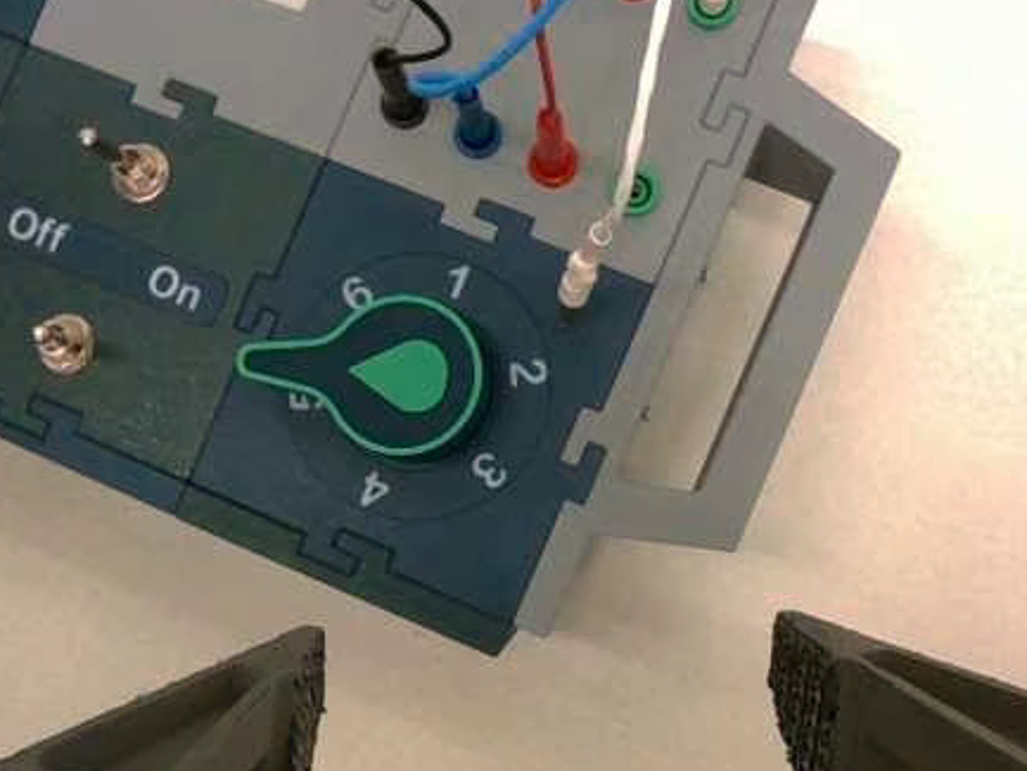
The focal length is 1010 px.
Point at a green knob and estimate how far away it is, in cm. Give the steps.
Pixel: (406, 378)
Edges: (243, 377), (485, 377)
Size in pixels = 485 - 243 = 242 px
Physical size ≈ 6.4 cm
Depth = focal length * physical size / size in pixels = 1010 * 6.4 / 242 = 26.7 cm
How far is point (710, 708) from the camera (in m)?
0.353
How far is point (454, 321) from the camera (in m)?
0.261
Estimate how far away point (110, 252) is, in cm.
29.5
